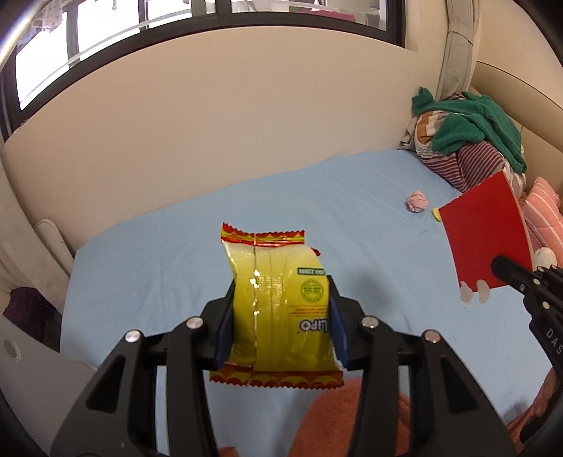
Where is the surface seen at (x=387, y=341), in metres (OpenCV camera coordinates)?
(0.037, 0.040, 0.063)

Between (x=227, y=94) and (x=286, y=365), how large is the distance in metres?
0.60

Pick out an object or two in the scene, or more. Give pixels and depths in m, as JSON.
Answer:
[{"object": "yellow wrapper", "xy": [278, 309], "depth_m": 0.092}]

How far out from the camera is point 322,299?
0.315 ft

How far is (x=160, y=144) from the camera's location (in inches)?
19.47

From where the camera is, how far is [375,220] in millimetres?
526

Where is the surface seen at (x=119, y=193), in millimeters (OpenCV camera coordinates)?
(-502, -106, 514)

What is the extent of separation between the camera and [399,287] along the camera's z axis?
386 mm

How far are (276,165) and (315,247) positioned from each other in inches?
13.72

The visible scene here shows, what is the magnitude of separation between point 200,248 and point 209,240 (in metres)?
0.03

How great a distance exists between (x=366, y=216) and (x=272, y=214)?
0.25 m

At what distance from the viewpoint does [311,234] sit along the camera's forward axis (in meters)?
0.50

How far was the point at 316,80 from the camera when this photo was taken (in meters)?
0.55

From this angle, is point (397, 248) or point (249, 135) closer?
point (397, 248)

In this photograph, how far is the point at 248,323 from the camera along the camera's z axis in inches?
3.50

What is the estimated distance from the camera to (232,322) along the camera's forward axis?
0.09 meters

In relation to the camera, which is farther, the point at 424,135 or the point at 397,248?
the point at 424,135

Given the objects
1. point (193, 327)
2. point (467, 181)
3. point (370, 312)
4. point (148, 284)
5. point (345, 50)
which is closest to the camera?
point (193, 327)
